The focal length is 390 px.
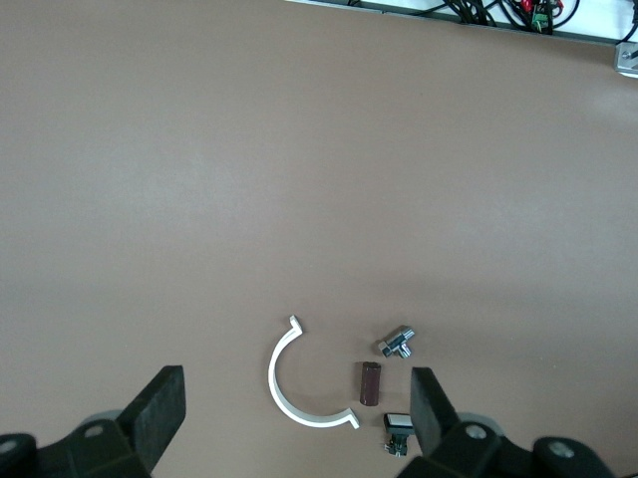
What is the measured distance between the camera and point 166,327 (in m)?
0.608

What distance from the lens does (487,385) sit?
62.3 cm

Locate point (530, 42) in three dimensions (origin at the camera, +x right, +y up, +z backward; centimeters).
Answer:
(33.1, 32.0, -60.8)

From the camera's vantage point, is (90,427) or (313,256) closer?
(90,427)

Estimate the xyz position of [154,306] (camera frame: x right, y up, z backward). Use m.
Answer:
(-0.265, -0.099, -0.606)

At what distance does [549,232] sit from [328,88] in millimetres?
422

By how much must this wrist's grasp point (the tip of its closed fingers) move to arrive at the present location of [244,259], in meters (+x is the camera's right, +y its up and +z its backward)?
(-0.111, 0.037, -0.443)

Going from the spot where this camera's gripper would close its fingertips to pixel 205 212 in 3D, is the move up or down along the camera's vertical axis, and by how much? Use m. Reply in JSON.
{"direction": "up", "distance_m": 0.110}

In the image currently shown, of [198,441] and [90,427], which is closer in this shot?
[90,427]

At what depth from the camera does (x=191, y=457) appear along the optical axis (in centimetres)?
61.5

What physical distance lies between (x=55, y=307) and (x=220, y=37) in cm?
49.6

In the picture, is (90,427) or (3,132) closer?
(90,427)

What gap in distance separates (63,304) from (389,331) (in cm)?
51.7

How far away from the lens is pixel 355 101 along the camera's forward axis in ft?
1.981

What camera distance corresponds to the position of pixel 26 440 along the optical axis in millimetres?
99

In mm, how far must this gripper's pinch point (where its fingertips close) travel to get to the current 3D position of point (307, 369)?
472

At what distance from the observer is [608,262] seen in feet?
2.038

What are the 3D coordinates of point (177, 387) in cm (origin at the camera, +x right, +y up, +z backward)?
(-5.4, -5.5, -14.5)

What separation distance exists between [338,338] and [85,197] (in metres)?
0.454

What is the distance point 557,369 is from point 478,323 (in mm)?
154

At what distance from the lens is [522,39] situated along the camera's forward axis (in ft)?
1.993

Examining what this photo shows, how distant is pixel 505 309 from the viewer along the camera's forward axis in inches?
24.39

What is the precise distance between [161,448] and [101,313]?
1.844 ft

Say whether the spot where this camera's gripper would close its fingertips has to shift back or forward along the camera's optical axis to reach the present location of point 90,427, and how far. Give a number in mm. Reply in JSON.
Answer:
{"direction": "back", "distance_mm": 60}

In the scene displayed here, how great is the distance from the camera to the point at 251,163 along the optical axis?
0.603 metres
